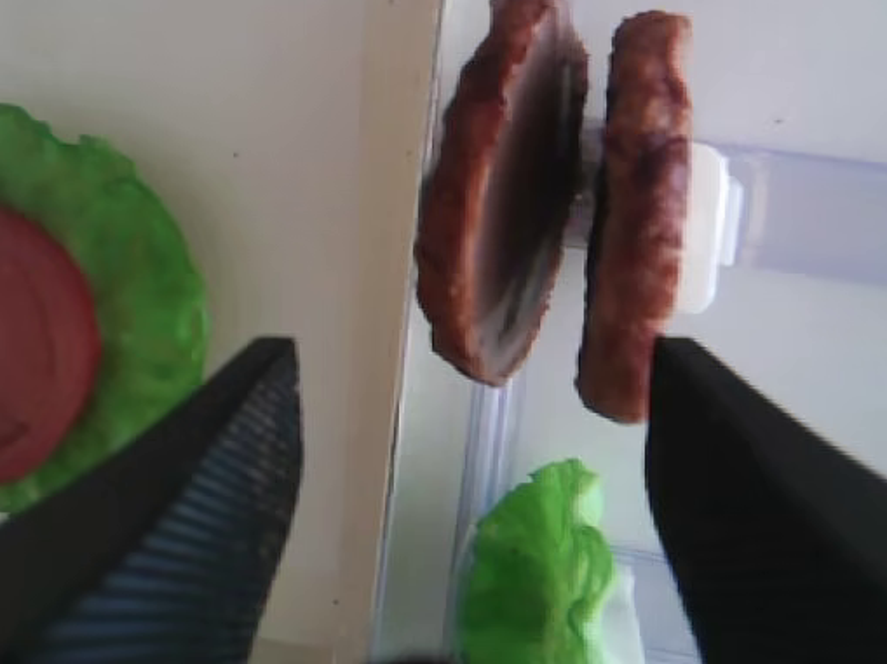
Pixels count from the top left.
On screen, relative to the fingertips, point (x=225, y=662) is lower.
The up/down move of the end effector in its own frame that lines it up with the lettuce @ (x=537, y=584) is 12.4 centimeters down.
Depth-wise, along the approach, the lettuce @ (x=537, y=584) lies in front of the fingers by 8.9 centimeters.
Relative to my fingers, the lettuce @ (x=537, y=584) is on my right.
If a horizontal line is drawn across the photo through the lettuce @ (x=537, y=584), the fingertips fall above it.
